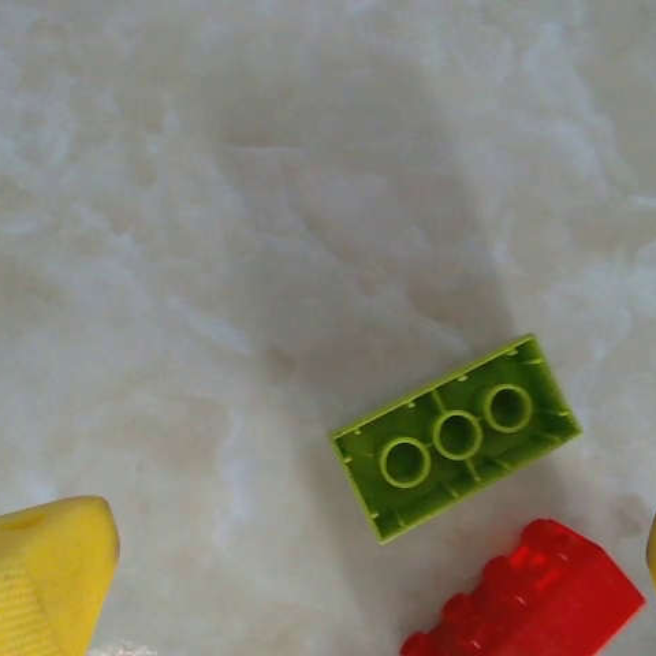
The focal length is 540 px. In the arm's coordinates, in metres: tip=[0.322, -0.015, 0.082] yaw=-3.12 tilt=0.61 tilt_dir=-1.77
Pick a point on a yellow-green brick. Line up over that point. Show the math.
Yellow-green brick: pixel (455, 439)
Spot straight below the gripper: (350, 483)
Error right in the image ≈ 0.029 m
Error up in the image ≈ 0.011 m
Image right, in the arm's axes = (cos(yaw), sin(yaw)) = (cos(-3.12), sin(-3.12)) = (-1.000, -0.022)
Image up, in the arm's axes = (-sin(yaw), cos(yaw)) = (0.022, -1.000)
Move = error right × image right + error up × image up = 0.029 × (-1.000, -0.022) + 0.011 × (0.022, -1.000) = (-0.029, -0.012) m
Target = tip + move = (0.322, -0.015) + (-0.029, -0.012) = (0.293, -0.027) m
Length of the move = √((-0.029)² + (-0.012)²) = 0.031 m
Already lined up (within 0.02 m)? 0.031 ≥ 0.02, so no
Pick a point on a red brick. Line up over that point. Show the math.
Red brick: pixel (530, 602)
Spot straight below the gripper: (350, 483)
Error right in the image ≈ 0.046 m
Error up in the image ≈ -0.029 m
Image right, in the arm's axes = (cos(yaw), sin(yaw)) = (cos(-3.12), sin(-3.12)) = (-1.000, -0.022)
Image up, in the arm's axes = (-sin(yaw), cos(yaw)) = (0.022, -1.000)
Move = error right × image right + error up × image up = 0.046 × (-1.000, -0.022) + (-0.029) × (0.022, -1.000) = (-0.047, 0.028) m
Target = tip + move = (0.322, -0.015) + (-0.047, 0.028) = (0.275, 0.013) m
Length of the move = √((-0.047)² + 0.028²) = 0.055 m
Already lined up (within 0.02 m)? 0.055 ≥ 0.02, so no
